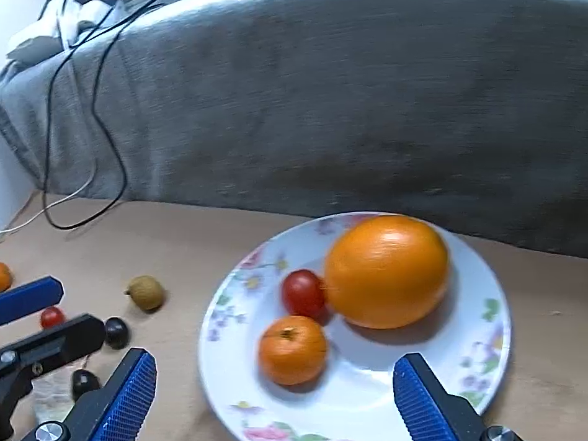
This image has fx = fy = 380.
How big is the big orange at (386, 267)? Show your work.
Actual span ≈ 6.3 cm
Opposite edges: (386, 215), (386, 329)
Span in pixels = 329 - 215 = 114 px
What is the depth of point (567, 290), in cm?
20.3
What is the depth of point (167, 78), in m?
0.271
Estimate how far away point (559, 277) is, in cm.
21.2
